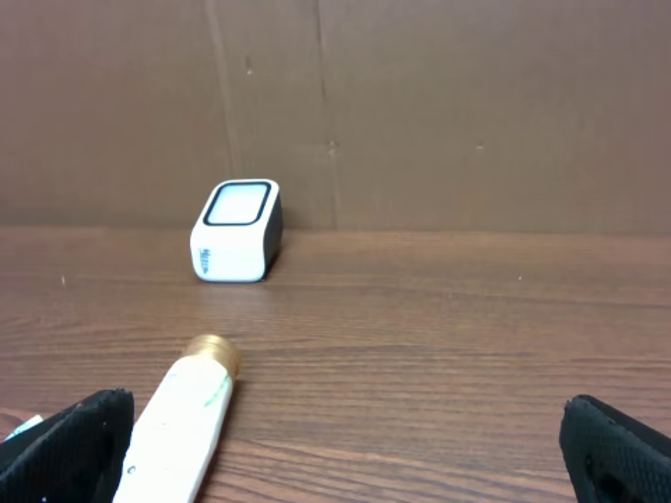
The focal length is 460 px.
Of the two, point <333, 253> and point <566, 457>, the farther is point <333, 253>.
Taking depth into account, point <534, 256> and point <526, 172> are 111 millimetres apart.
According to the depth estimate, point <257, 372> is 394 millimetres from the camera.
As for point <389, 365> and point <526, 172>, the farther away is point <526, 172>.
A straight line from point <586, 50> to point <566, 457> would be 540 millimetres long.
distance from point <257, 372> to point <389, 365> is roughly 113 millimetres
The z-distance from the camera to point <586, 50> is 498 millimetres.
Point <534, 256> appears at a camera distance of 542 millimetres.
